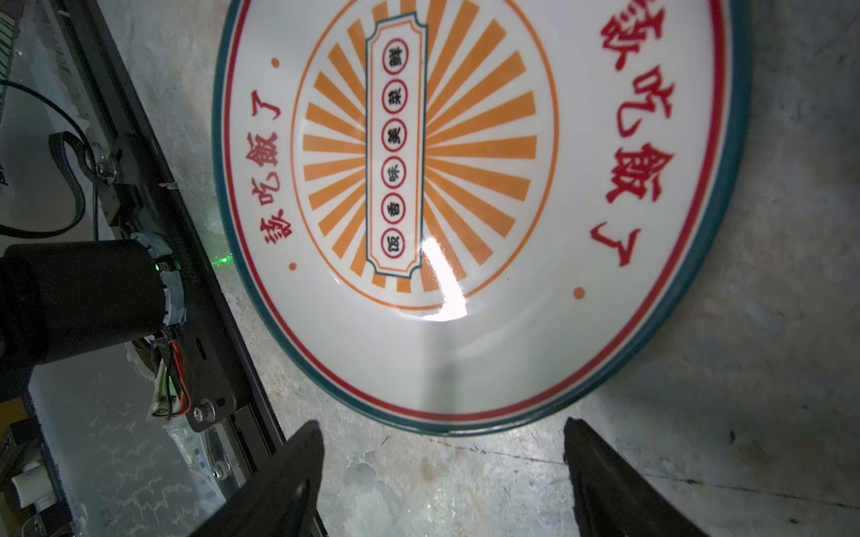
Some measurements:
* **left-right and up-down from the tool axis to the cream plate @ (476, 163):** right 1.4 centimeters; up 6.9 centimeters
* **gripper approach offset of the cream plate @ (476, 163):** 5.8 centimeters
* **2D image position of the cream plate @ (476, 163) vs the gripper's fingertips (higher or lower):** higher
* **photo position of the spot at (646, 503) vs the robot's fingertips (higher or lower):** lower
